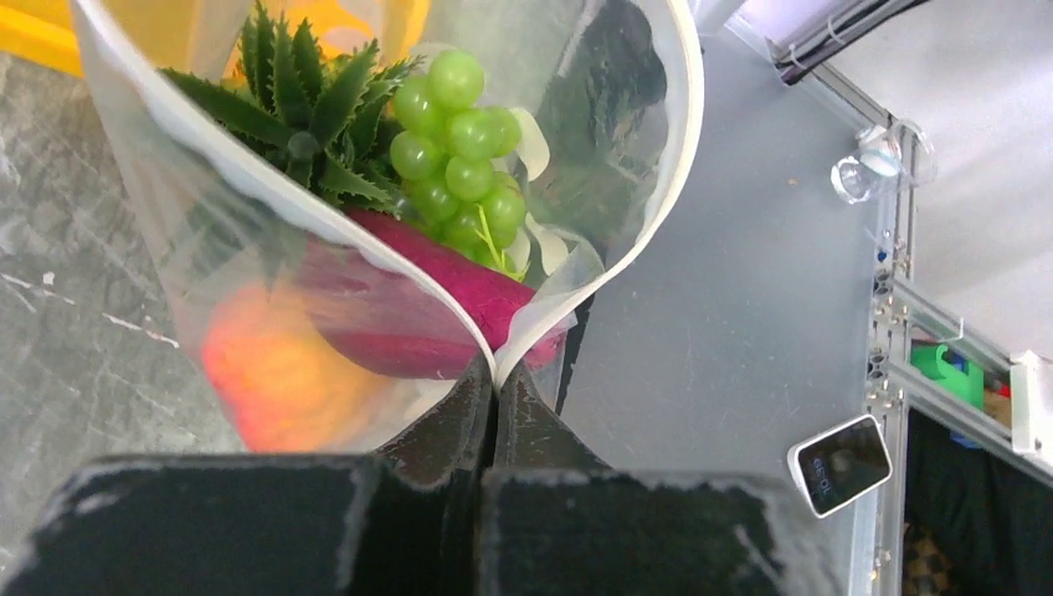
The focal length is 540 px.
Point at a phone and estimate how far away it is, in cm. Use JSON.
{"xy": [838, 462], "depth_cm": 58.9}
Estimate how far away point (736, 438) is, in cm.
54.6
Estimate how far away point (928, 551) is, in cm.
84.6
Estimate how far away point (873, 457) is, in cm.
61.5
